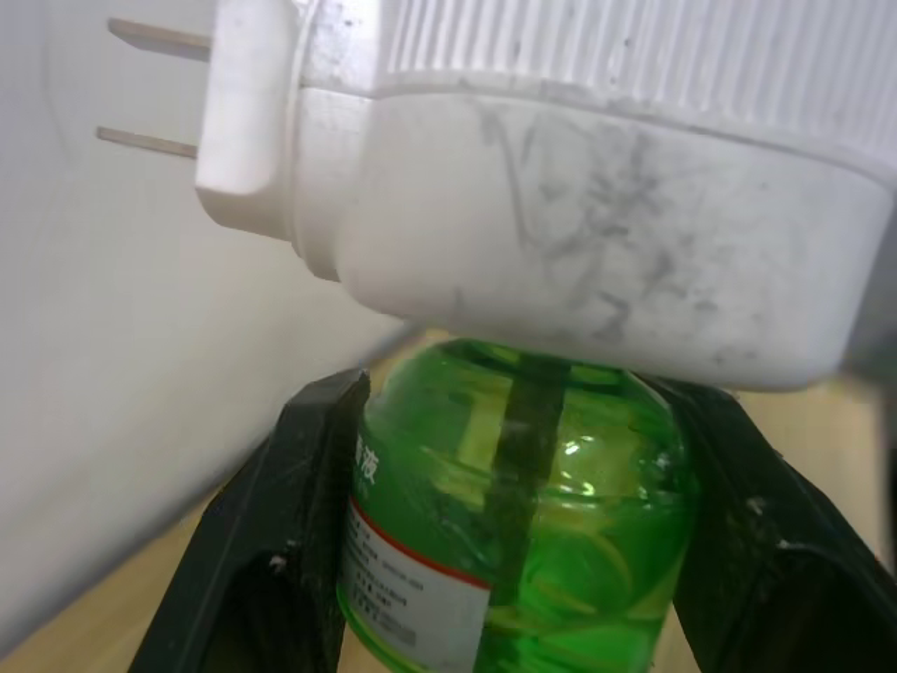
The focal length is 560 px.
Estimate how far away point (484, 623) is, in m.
0.060
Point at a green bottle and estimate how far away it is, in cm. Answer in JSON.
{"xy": [524, 487], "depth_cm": 5.9}
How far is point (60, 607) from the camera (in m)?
0.205
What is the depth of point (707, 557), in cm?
6.5
